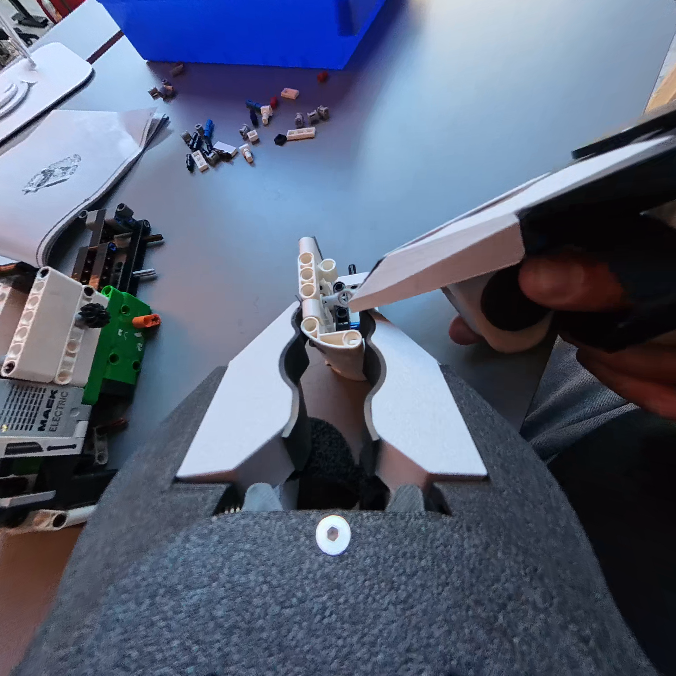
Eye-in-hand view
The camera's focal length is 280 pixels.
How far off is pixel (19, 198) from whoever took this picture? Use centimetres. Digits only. 25.9
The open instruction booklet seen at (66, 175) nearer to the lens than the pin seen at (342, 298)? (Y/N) N
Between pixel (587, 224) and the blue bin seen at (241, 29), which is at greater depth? blue bin seen at (241, 29)
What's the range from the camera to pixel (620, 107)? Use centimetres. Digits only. 18.9
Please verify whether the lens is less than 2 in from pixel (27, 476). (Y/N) N
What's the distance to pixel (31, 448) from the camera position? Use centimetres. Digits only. 12.3
